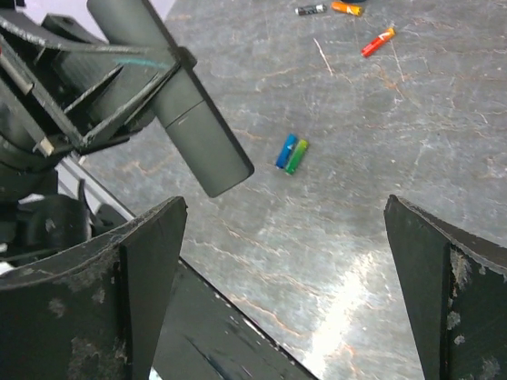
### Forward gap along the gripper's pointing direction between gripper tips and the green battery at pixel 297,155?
186 millimeters.

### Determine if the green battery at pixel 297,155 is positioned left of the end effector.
No.

